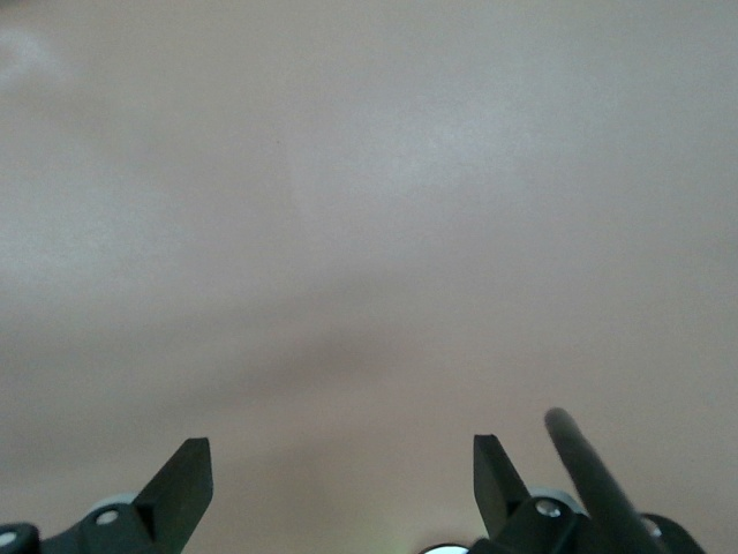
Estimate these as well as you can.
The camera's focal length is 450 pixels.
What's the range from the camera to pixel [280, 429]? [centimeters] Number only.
68.7
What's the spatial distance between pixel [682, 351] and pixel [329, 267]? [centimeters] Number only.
53.6
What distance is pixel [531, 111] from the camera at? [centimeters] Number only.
60.5
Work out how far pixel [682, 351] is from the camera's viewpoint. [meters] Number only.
0.655
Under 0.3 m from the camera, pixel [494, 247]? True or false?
false
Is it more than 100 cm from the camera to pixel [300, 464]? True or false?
false
